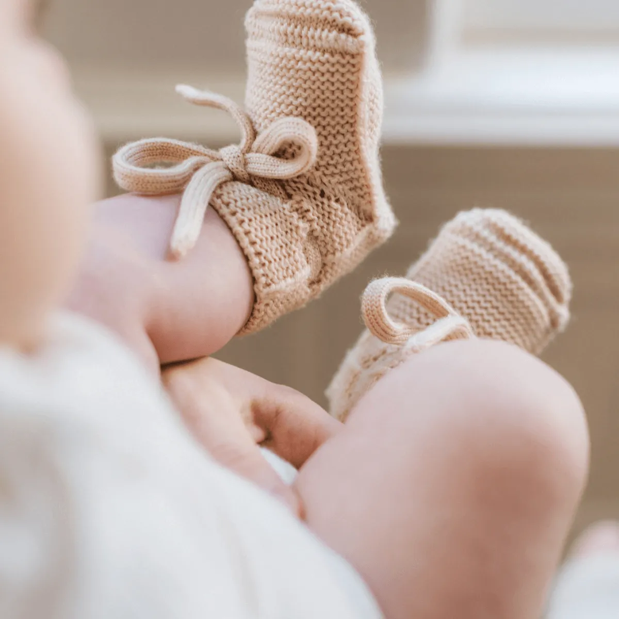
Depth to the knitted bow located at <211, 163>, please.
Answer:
Estimated at 36.0 centimeters.
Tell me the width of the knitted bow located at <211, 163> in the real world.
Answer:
I'd say 6.2 centimeters.
